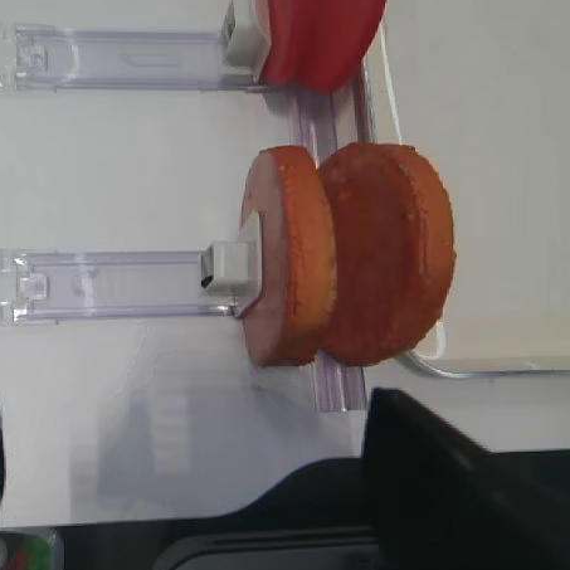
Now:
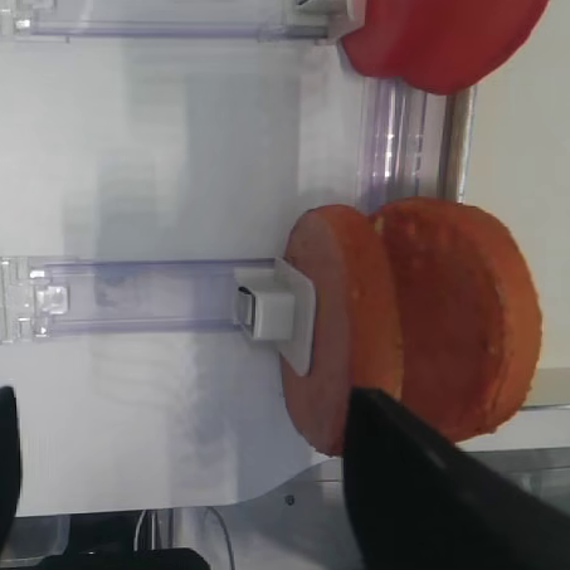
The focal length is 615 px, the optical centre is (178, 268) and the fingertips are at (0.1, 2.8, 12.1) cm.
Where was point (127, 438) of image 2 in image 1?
[105, 434]
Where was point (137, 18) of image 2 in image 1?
[109, 75]
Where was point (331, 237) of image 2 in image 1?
[272, 163]
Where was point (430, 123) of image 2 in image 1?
[343, 136]
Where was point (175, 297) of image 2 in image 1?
[146, 287]
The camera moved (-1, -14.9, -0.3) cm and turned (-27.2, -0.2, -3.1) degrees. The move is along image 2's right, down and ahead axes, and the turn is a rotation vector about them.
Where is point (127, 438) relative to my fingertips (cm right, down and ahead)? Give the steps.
Match in image 1: (105, 434)
Lens distortion: small
With the camera's turn undone = (105, 434) rotated by (27.2, 0.2, 3.1) degrees = (107, 132)
Parallax in y = 132 - 438 = -306 px
Pixels from centre = 132 - 268 = -136 px
Depth = (focal length * move down - pixels from centre * move ahead) / parallax = (615 * (-14.9) - (-136) * (-0.3)) / (-306) = (-9163.5 - 40.8) / (-306) = -9204.3 / (-306) = 30.1 cm
Right of the camera = (x - centre x) * depth / focal length = (127 - 178) * 30.1 / 615 = -2.5 cm
Down from the camera = (y - centre y) * depth / focal length = (438 - 268) * 30.1 / 615 = 8.3 cm
Offset = (right, down, depth) - fingertips = (-2.5, 8.3, 30.1) - (0.1, 2.8, 12.1) = (-2.6, 5.5, 18.0) cm
Would closing now pinch that exact spot? no
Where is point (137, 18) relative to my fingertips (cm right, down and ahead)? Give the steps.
Match in image 1: (109, 75)
Lens distortion: small
With the camera's turn undone = (109, 75) rotated by (27.2, 0.2, 3.1) degrees = (112, -344)
Parallax in y = -344 - 18 = -362 px
Pixels from centre = -344 - 268 = -612 px
Depth = (focal length * move down - pixels from centre * move ahead) / parallax = (615 * (-14.9) - (-612) * (-0.3)) / (-362) = (-9163.5 - 183.6) / (-362) = -9347.1 / (-362) = 25.8 cm
Right of the camera = (x - centre x) * depth / focal length = (137 - 178) * 25.8 / 615 = -1.7 cm
Down from the camera = (y - centre y) * depth / focal length = (18 - 268) * 25.8 / 615 = -10.5 cm
Offset = (right, down, depth) - fingertips = (-1.7, -10.5, 25.8) - (0.1, 2.8, 12.1) = (-1.8, -13.3, 13.7) cm
Would closing now pinch that exact spot? no
